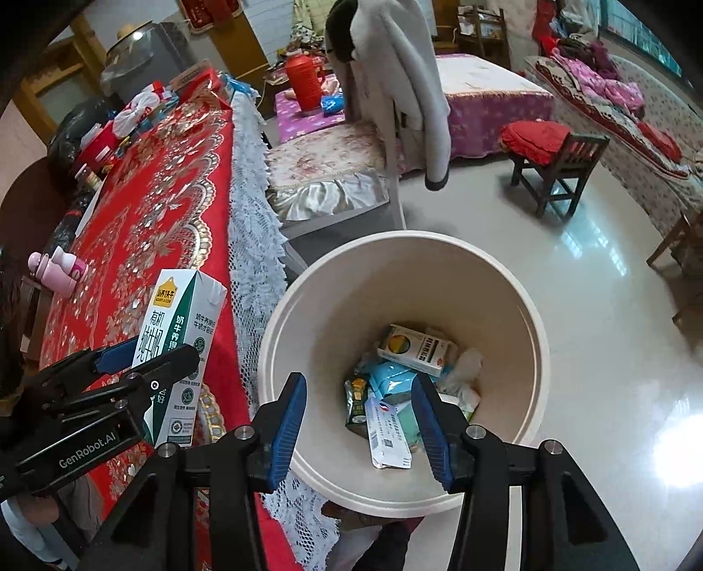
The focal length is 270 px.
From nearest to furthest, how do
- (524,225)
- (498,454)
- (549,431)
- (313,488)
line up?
(498,454) < (313,488) < (549,431) < (524,225)

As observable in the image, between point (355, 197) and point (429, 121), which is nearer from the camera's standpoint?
point (429, 121)

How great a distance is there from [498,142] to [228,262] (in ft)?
4.936

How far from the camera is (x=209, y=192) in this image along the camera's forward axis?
0.325 metres

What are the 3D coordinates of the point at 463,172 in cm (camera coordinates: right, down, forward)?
(57.6, -73.1, 120.5)

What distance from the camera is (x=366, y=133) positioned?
75.8cm

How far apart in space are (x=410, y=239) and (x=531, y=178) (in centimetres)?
131.4

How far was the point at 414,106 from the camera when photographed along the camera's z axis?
16.98 inches

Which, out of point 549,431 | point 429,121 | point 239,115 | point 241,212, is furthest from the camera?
point 549,431

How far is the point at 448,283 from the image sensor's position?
0.974 ft

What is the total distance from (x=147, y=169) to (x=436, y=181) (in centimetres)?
81.8

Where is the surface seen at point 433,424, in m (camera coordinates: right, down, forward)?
(0.027, 0.038, 0.084)

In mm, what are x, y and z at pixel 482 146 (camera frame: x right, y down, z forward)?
(685, -880, 1129)

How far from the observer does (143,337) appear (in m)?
0.144

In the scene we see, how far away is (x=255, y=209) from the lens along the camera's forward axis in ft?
1.442

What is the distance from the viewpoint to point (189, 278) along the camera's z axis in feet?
0.484

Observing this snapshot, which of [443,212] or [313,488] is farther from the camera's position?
[443,212]

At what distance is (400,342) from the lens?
0.401 m

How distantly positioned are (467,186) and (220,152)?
1175 millimetres

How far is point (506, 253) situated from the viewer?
98.6cm

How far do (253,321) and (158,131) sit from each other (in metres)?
0.755

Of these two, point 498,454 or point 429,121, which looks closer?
point 498,454

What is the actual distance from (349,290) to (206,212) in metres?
0.218
